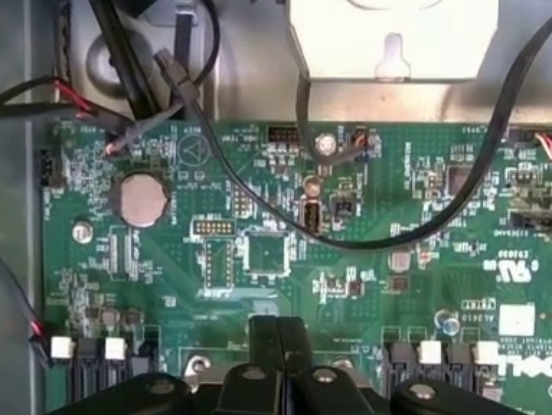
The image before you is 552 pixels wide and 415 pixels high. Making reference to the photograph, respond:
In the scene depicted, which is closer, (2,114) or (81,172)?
(2,114)

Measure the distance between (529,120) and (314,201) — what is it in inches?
3.68

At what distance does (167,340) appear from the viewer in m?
0.23

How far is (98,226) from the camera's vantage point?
22.2cm

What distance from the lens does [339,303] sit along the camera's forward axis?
0.23m

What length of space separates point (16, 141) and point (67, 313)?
72mm

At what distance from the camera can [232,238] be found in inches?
8.80

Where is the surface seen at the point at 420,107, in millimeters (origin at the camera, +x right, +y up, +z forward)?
(58, 40, 231)

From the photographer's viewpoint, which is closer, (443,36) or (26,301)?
(443,36)

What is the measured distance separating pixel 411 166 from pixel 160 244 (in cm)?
10.2

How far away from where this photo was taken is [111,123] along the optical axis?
7.25 inches

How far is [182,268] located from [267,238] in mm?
36

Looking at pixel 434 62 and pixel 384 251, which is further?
pixel 384 251

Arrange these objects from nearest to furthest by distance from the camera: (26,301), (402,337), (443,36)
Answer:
(443,36) < (26,301) < (402,337)

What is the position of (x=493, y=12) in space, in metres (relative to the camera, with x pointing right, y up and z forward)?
(0.051, 0.046, 0.134)

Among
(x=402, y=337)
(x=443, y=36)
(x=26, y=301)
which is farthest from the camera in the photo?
(x=402, y=337)

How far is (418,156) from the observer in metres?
0.22

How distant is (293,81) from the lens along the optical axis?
0.23m

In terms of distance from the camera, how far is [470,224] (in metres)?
0.22

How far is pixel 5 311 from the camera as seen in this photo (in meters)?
0.20

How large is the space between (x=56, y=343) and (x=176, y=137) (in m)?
0.09

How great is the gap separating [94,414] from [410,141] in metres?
0.16

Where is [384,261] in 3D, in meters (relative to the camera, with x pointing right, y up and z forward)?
(0.042, -0.021, 0.225)
